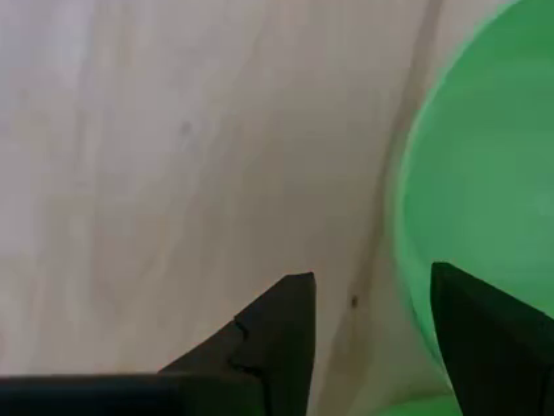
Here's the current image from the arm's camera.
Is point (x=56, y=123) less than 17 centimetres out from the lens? Yes
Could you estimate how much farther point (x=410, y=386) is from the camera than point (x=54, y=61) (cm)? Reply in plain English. Something like 2.0 centimetres.
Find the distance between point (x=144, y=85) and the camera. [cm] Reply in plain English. The depth is 13.2 centimetres.
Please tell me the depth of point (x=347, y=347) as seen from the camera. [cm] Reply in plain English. Looks like 14.6 centimetres.
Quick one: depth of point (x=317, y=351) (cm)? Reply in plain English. It's about 14.6 centimetres away.
